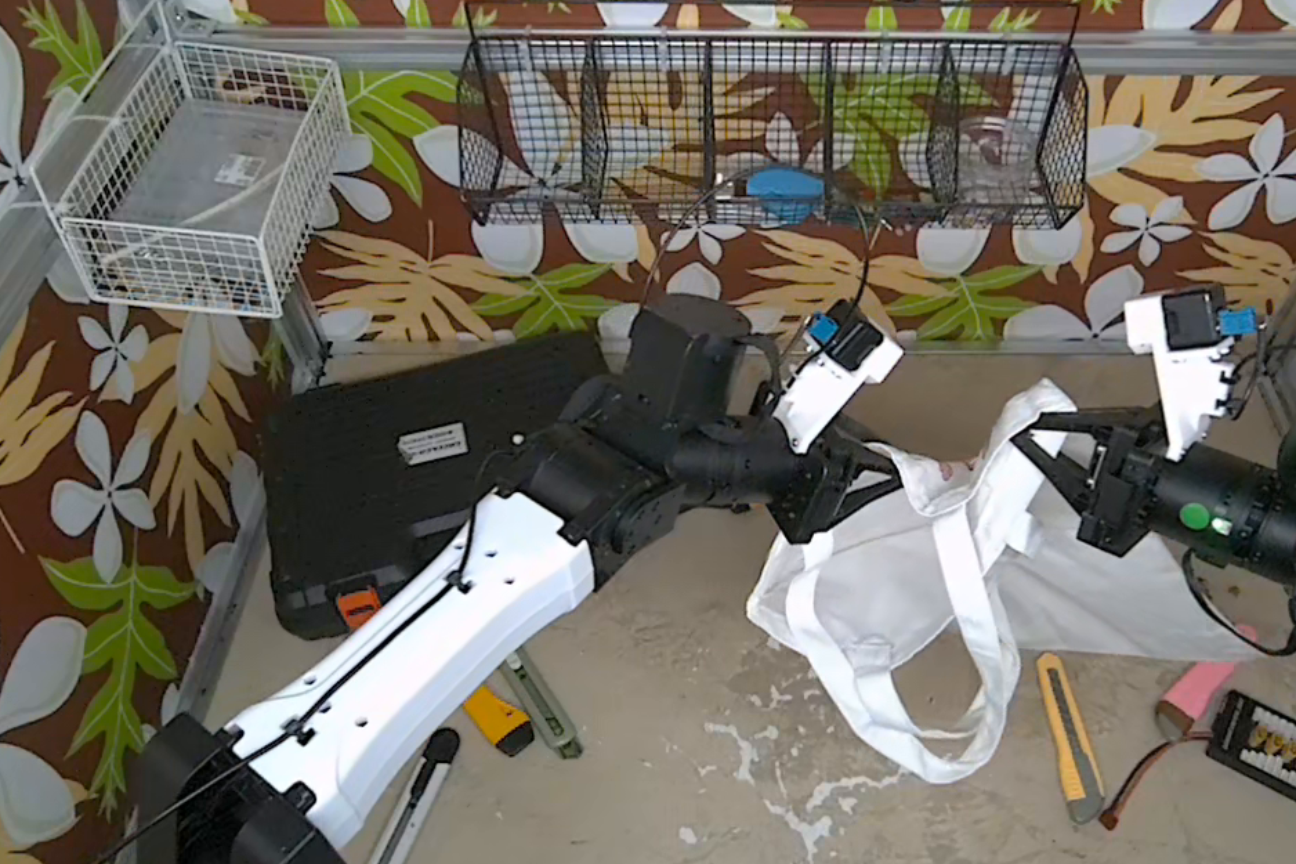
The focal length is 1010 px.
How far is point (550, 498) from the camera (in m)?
0.53
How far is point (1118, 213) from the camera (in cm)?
112.8
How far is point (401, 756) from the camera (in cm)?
47.1
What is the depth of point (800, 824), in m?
0.88
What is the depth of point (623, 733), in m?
0.93
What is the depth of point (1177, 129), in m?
1.03
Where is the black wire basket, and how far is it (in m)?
(902, 115), 0.993 m
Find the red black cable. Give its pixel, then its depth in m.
(1144, 761), 0.909 m
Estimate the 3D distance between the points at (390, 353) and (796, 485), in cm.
79.6
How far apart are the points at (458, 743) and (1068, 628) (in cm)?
55.2
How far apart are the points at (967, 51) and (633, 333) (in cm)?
55.3
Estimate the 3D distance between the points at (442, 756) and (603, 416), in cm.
47.1
